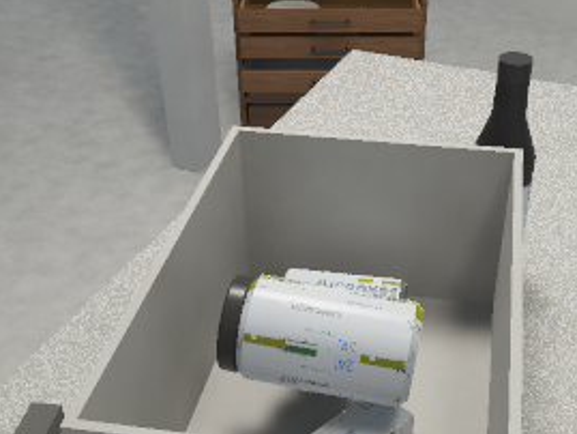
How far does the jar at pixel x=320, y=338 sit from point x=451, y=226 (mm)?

242 millimeters

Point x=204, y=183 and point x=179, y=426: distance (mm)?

197 millimeters

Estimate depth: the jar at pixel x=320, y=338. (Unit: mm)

620 millimeters

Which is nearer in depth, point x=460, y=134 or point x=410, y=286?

point x=410, y=286

